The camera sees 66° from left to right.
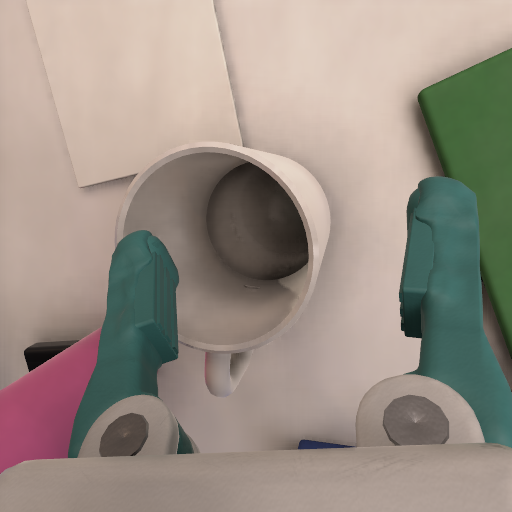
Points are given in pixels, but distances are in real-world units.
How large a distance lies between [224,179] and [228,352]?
0.106 meters

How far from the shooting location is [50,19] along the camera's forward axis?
0.745 ft

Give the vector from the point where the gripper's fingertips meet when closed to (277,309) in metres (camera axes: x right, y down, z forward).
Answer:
(0.001, 0.030, 0.045)

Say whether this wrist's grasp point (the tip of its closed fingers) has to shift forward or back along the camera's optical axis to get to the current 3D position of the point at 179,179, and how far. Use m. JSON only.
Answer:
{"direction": "forward", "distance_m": 0.047}

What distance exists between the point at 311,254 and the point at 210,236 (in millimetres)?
107

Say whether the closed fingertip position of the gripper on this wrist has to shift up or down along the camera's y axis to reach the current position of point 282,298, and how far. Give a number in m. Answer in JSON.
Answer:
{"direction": "down", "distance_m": 0.026}

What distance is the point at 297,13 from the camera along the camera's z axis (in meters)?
0.198

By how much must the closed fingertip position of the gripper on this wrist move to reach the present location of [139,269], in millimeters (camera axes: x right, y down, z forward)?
(-41, 11, -10)

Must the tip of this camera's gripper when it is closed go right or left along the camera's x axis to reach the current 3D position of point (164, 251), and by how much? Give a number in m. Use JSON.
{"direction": "left", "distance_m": 0.036}

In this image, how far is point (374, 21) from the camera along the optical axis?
7.51 inches

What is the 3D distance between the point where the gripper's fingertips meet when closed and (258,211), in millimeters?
99

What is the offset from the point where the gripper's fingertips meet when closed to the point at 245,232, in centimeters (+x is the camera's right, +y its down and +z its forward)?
(-1.4, -0.6, 10.1)

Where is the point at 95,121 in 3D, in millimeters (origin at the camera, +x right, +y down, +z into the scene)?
(-95, -80, 234)

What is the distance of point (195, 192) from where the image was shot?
0.200 metres

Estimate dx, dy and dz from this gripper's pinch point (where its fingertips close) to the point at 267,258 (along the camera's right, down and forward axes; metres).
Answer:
(-0.002, 0.008, 0.102)

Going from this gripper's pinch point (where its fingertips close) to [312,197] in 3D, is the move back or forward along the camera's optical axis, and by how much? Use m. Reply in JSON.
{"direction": "forward", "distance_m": 0.031}

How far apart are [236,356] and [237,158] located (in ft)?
0.320

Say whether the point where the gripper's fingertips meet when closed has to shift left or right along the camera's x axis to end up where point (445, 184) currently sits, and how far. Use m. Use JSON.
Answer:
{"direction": "right", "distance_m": 0.039}

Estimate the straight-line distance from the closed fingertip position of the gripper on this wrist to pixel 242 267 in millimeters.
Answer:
109

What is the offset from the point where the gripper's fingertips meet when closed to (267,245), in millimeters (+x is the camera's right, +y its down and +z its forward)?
(-2, 1, 100)
